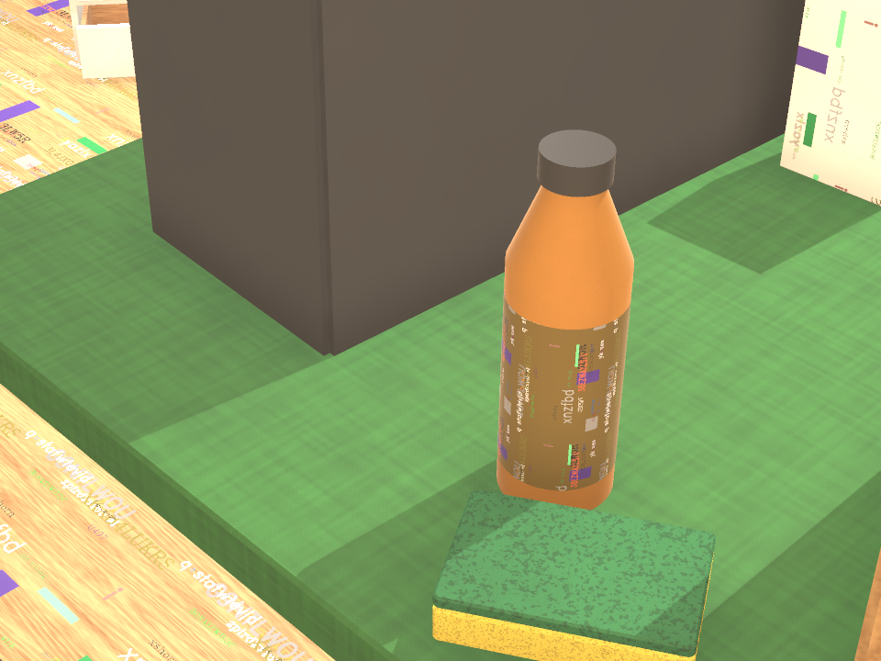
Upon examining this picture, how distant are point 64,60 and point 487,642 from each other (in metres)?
2.291

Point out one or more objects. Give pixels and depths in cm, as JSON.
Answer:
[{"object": "bottle", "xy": [564, 330], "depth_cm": 62.7}]

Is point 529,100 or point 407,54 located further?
point 529,100

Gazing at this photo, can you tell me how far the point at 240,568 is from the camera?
0.683 metres

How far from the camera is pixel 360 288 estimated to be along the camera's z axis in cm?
76.9

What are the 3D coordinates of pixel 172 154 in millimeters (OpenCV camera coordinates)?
(-139, -91, 818)

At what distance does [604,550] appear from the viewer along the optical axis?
0.631m

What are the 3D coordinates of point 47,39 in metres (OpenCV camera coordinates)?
(-0.697, -0.516, 2.794)

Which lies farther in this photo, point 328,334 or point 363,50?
point 328,334

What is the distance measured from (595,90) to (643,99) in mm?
44

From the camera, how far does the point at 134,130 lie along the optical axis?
2521mm

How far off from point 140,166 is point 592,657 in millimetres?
458

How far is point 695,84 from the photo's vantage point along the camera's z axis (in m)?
0.883

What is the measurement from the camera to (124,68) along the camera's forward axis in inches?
103.86

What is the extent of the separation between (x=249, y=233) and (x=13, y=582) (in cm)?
102.8

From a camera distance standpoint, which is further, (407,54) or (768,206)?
(768,206)

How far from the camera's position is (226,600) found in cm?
167.5

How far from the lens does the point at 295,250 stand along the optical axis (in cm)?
75.9
